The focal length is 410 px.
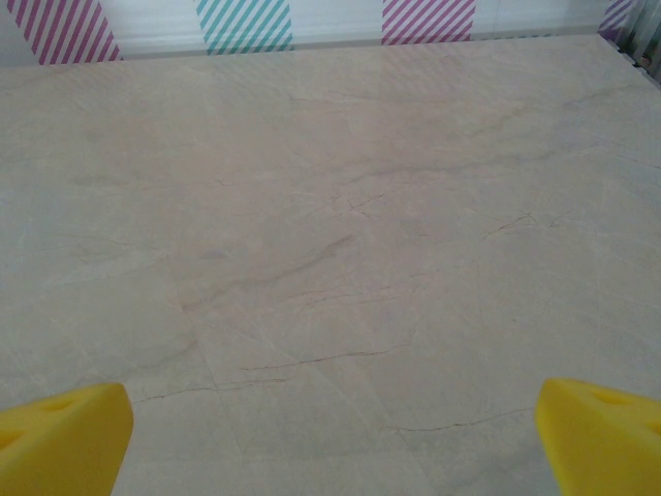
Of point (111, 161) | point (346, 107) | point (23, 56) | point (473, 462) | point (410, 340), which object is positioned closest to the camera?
point (473, 462)

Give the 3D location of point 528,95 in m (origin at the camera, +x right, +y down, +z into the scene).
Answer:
(0.158, -0.120, 0.313)

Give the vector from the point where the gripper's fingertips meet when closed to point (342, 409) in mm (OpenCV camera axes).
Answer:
(5, 30, 71)

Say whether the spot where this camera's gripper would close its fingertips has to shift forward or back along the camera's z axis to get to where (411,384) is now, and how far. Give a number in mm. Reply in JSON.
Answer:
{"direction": "forward", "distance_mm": 76}

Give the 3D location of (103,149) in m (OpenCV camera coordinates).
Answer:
(-0.162, -0.073, 0.295)

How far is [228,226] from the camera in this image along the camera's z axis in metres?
0.235

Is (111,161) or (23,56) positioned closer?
(111,161)

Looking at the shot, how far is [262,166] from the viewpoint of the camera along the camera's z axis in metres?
0.271

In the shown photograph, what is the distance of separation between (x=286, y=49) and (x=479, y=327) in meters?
0.342

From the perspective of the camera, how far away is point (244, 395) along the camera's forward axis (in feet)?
0.556

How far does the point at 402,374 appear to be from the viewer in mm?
172

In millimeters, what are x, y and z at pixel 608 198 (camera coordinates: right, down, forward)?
(165, -29, 235)

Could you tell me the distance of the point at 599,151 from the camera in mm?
263

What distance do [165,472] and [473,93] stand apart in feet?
1.049

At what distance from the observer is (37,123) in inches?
12.76

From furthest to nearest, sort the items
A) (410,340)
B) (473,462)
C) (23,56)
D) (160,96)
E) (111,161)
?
(23,56)
(160,96)
(111,161)
(410,340)
(473,462)

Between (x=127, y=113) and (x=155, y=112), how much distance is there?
0.076 ft

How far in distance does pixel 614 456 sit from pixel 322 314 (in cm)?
13.5

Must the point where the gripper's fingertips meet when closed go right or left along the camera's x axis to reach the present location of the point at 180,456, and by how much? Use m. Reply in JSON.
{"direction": "left", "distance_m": 0.058}

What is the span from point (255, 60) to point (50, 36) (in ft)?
0.679

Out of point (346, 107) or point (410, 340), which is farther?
point (346, 107)

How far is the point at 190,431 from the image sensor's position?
0.161 m

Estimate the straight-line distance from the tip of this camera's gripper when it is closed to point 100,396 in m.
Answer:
0.049

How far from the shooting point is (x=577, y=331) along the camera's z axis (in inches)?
7.11

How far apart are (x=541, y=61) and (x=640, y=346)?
10.79 inches

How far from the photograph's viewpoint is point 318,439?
156mm

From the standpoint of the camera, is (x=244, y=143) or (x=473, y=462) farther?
(x=244, y=143)
